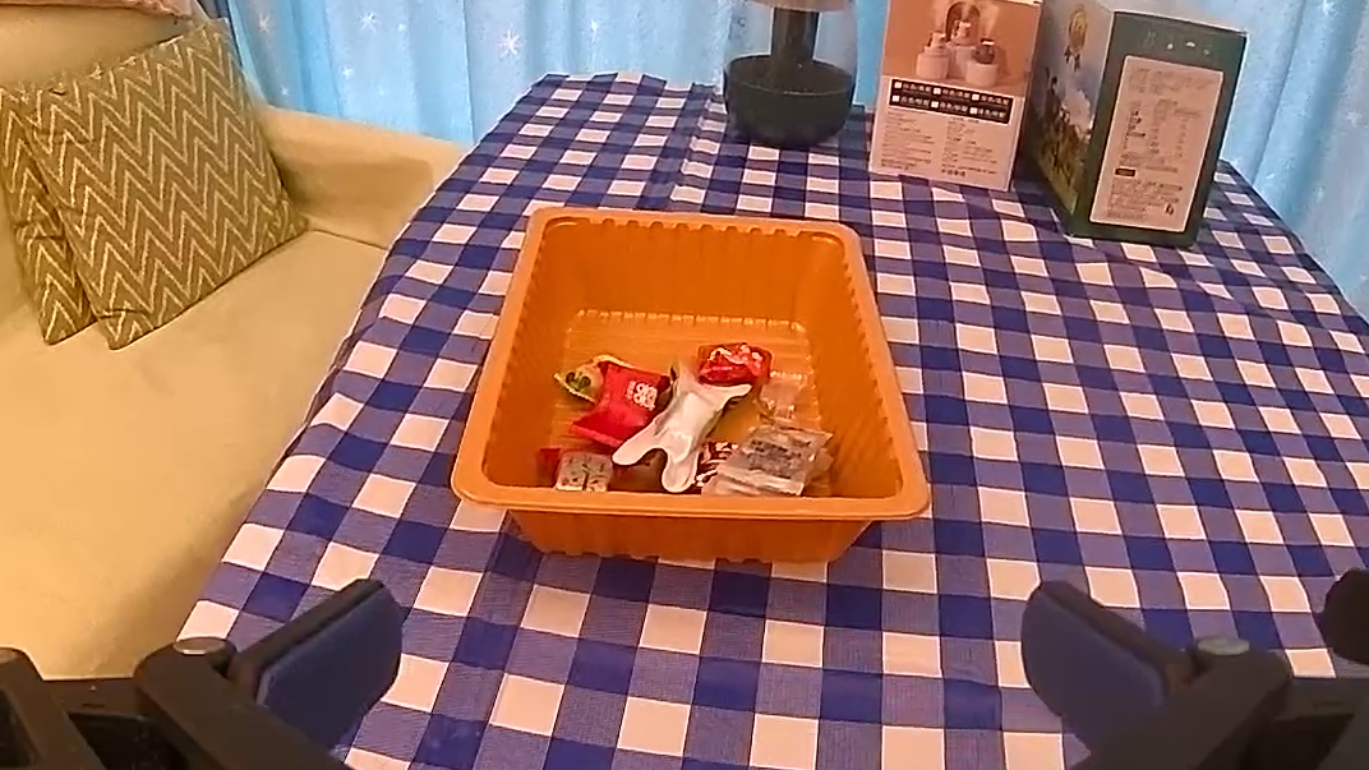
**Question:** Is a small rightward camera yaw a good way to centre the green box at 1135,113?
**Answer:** Yes.

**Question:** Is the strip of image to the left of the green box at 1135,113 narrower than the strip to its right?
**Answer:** No.

